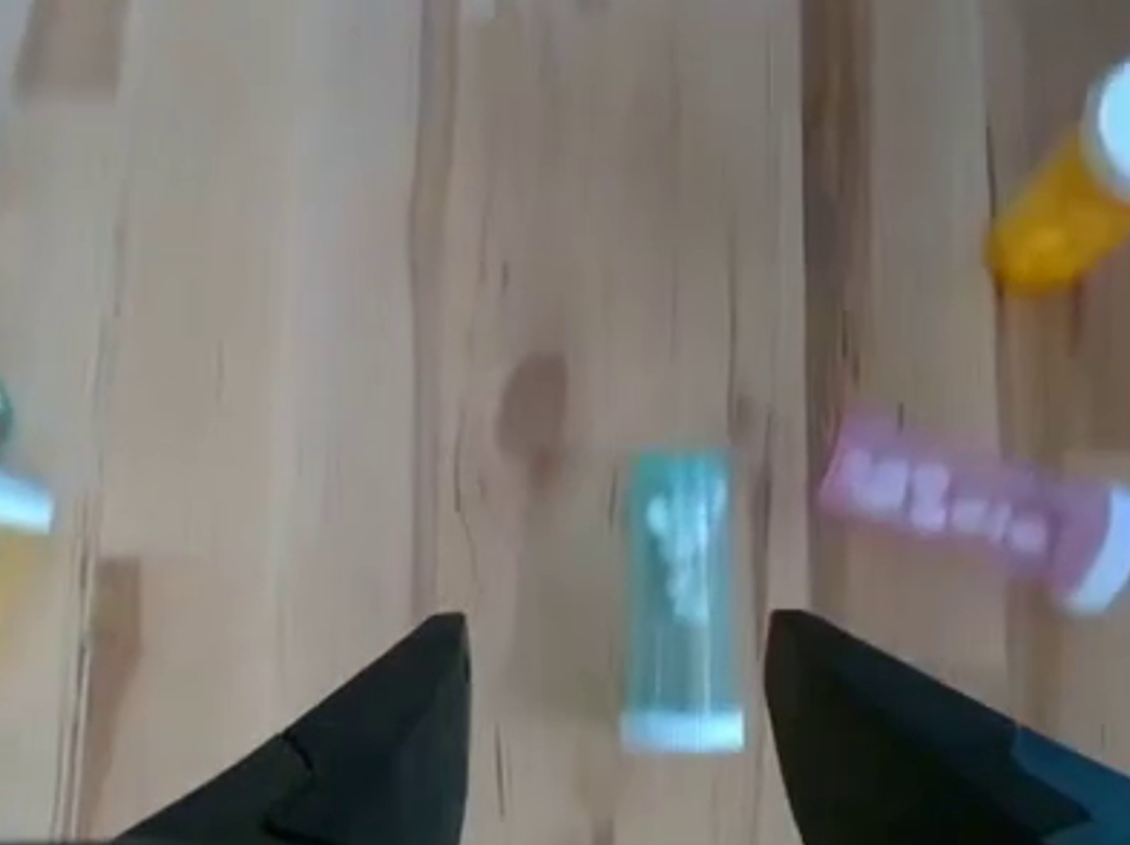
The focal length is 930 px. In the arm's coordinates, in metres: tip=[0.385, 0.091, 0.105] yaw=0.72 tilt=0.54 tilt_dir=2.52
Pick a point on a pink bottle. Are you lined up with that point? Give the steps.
Pink bottle: pixel (1059, 527)
Going straight down, the gripper lands at: (654, 647)
Offset right in the image ≈ 0.090 m
Offset up in the image ≈ 0.027 m
Image right, in the arm's axes = (cos(yaw), sin(yaw)) = (cos(0.72), sin(0.72)) = (0.752, 0.659)
Image up, in the arm's axes = (-sin(yaw), cos(yaw)) = (-0.659, 0.752)
Move = offset right × image right + offset up × image up = 0.090 × (0.752, 0.659) + 0.027 × (-0.659, 0.752) = (0.050, 0.080) m
Target = tip + move = (0.385, 0.091) + (0.050, 0.080) = (0.435, 0.171) m
Length of the move = √(0.050² + 0.080²) = 0.094 m
Lined up (within 0.02 m)? 0.094 ≥ 0.02, so no
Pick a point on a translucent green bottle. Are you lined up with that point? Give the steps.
Translucent green bottle: pixel (682, 702)
Going straight down, the gripper lands at: (654, 647)
Offset right in the image ≈ 0.006 m
Offset up in the image ≈ -0.012 m
Image right, in the arm's axes = (cos(yaw), sin(yaw)) = (cos(0.72), sin(0.72)) = (0.752, 0.659)
Image up, in the arm's axes = (-sin(yaw), cos(yaw)) = (-0.659, 0.752)
Move = offset right × image right + offset up × image up = 0.006 × (0.752, 0.659) + (-0.012) × (-0.659, 0.752) = (0.012, -0.005) m
Target = tip + move = (0.385, 0.091) + (0.012, -0.005) = (0.397, 0.086) m
Length of the move = √(0.012² + (-0.005)²) = 0.013 m
Lined up (within 0.02 m)? 0.013 < 0.02, so yes
